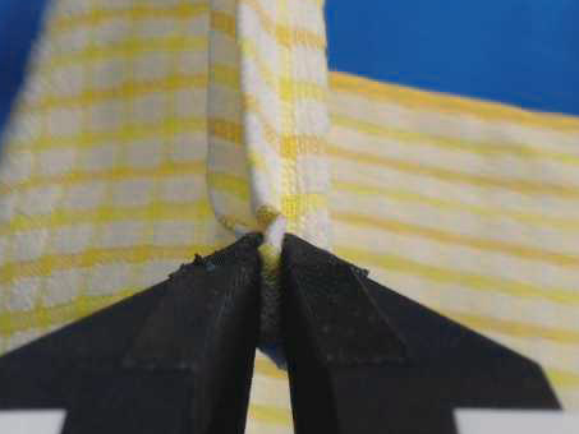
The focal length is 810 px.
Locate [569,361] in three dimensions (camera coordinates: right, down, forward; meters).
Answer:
(0.083, 0.043, 0.243)

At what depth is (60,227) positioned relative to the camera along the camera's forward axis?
0.238 m

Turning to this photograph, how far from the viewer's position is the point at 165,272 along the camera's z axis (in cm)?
23.4

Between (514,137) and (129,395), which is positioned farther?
(514,137)

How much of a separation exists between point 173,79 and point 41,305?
0.086m

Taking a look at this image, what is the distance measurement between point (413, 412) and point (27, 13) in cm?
23.8

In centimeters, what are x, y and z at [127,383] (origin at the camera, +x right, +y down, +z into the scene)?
(-1.7, 1.8, 8.6)

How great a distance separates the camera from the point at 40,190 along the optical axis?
0.798ft

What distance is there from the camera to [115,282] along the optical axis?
23.2 cm

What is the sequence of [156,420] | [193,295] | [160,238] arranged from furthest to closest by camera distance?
[160,238] > [193,295] > [156,420]

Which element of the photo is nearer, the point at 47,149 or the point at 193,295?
the point at 193,295

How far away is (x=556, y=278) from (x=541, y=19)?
4.14 inches

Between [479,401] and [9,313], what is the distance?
0.572ft

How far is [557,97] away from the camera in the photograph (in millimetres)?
289

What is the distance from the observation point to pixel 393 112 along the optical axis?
0.903ft

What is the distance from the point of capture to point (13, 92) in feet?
0.860

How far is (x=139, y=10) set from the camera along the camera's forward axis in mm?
277

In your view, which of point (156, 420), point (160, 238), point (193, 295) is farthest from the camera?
point (160, 238)

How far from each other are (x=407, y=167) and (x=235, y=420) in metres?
0.154

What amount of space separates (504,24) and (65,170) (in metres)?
0.166

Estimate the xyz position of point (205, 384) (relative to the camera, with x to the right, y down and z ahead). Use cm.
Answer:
(-1.0, 2.0, 9.5)

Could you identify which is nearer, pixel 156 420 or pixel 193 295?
pixel 156 420

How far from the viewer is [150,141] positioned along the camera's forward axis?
0.837 ft
